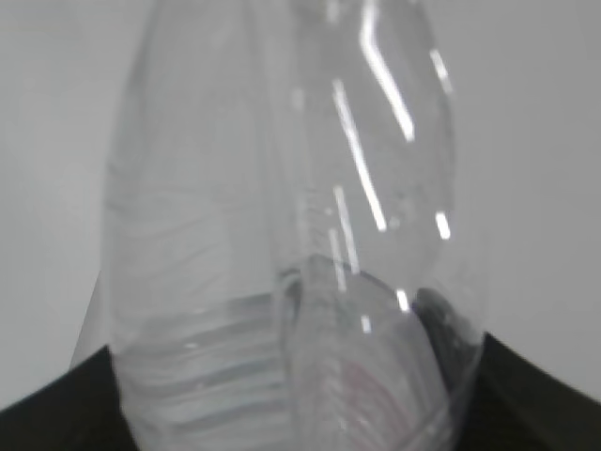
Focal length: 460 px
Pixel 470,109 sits 39.2 cm from the camera.
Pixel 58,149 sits 46.6 cm from the camera.
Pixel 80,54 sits 47.9 cm from the camera.
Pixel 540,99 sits 36.7 cm from the camera.
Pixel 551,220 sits 36.6 cm from the camera.
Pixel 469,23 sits 38.8 cm from the camera.
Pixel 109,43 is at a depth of 47.7 cm.
